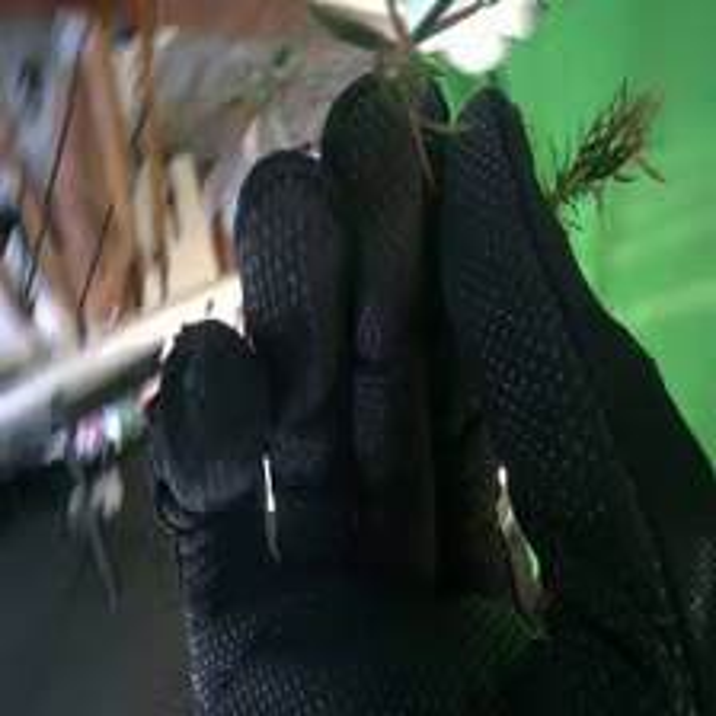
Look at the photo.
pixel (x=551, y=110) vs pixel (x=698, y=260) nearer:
Pixel (x=698, y=260)
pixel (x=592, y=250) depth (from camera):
44 inches
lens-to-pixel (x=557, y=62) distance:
42 inches
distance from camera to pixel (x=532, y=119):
46 inches
